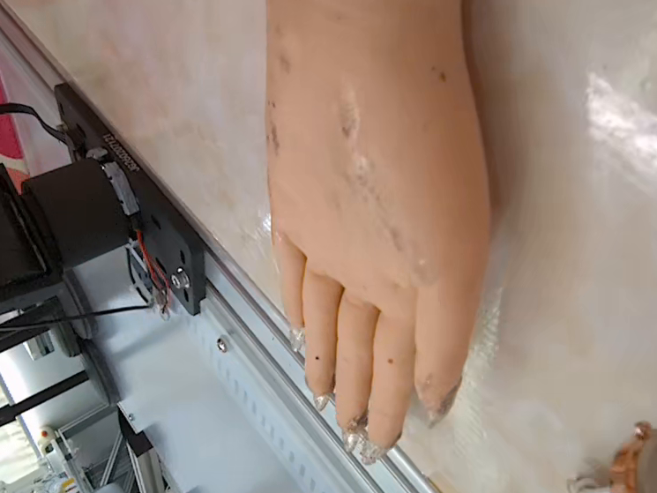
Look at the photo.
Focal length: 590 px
<question>Which sits in front relative to the camera, the spot at pixel [539, 64] or the spot at pixel [100, 240]?</question>
<answer>spot at pixel [539, 64]</answer>
<question>Which sits in front relative to the camera, the spot at pixel [596, 363] or the spot at pixel [640, 73]?</question>
<answer>spot at pixel [640, 73]</answer>
<question>How far from the camera would you say the spot at pixel [452, 309] is, in cm?</question>
<answer>16.0</answer>
<question>what depth is the spot at pixel [624, 208] at
Report lengths in cm.</question>
<answer>14.4</answer>
<question>What's the range from the camera to the spot at pixel [524, 117], in cm?</question>
<answer>15.7</answer>
<question>I need the actual distance from the spot at pixel [539, 64] to the spot at pixel [524, 117], not the on-screen one. Report lengths in cm.</question>
<answer>1.2</answer>
